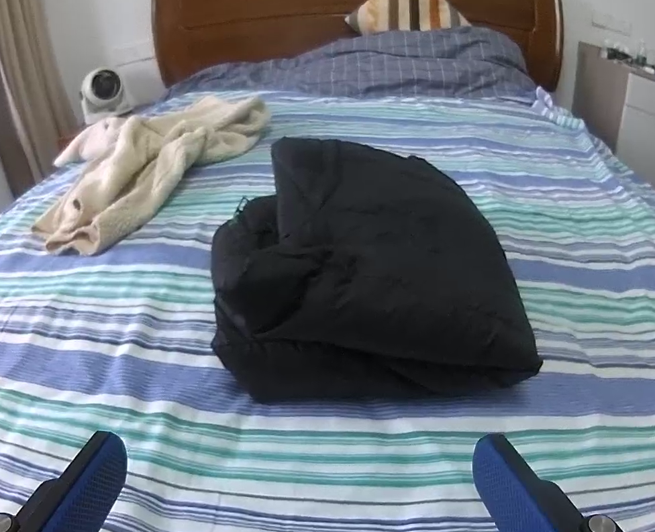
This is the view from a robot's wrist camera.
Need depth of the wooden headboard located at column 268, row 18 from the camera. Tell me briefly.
Roughly 147.9 cm from the viewpoint.

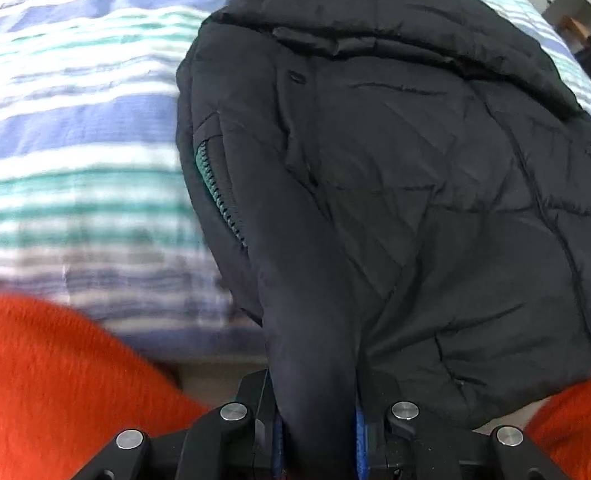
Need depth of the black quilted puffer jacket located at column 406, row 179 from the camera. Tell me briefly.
Roughly 19.4 cm from the viewpoint.

